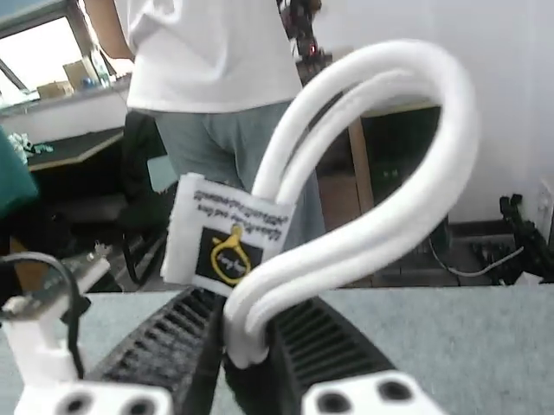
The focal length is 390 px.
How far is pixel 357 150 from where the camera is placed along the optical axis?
1.200m

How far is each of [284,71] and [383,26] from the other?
95.0 centimetres

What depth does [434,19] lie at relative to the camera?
4.610 ft

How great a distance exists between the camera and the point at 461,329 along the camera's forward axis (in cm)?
45.8

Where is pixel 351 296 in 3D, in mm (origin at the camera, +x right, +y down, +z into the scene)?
(112, 130, 547)

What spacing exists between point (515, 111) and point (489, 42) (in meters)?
0.264

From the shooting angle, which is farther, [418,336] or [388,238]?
[418,336]

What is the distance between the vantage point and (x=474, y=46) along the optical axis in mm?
1393

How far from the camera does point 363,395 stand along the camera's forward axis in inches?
2.89

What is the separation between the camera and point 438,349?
1.449 feet

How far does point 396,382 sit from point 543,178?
1.657m

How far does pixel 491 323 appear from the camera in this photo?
456 mm

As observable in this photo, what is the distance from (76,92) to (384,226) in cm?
231.2

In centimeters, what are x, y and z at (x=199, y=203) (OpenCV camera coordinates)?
(-1.9, 0.0, 10.4)

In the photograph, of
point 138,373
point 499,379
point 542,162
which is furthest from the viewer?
point 542,162

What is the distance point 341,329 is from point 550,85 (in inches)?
63.36

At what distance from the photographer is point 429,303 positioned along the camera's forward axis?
0.503 metres

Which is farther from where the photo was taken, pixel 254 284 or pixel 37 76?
pixel 37 76

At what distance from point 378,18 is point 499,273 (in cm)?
103.0

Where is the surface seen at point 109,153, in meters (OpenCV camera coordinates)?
(-0.812, -0.249, 1.973)

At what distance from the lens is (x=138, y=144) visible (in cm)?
177.8

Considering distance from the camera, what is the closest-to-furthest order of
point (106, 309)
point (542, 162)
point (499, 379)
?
point (499, 379) → point (106, 309) → point (542, 162)

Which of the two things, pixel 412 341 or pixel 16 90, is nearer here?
pixel 412 341
